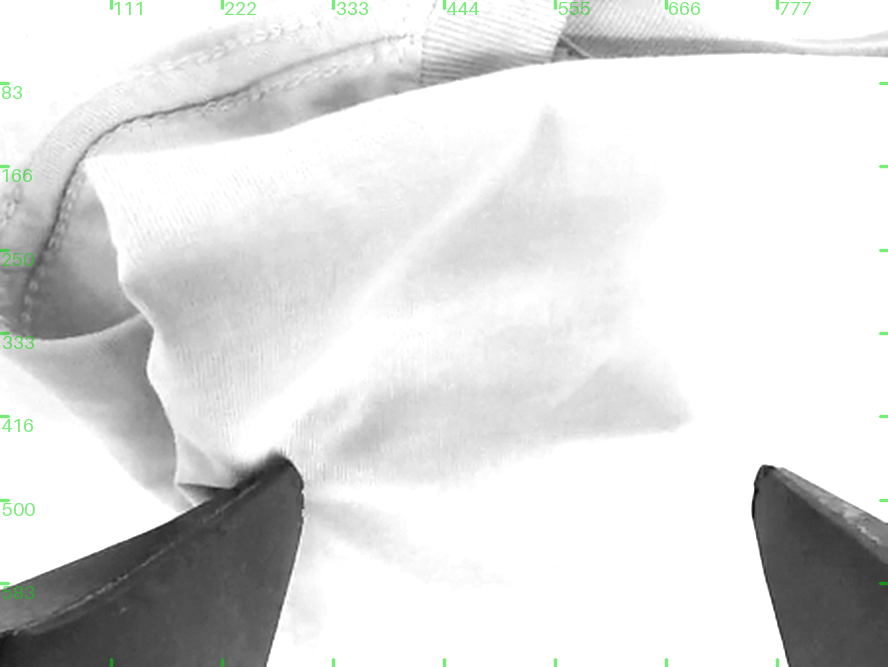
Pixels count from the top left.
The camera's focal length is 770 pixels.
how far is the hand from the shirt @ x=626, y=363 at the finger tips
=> 0.031 m
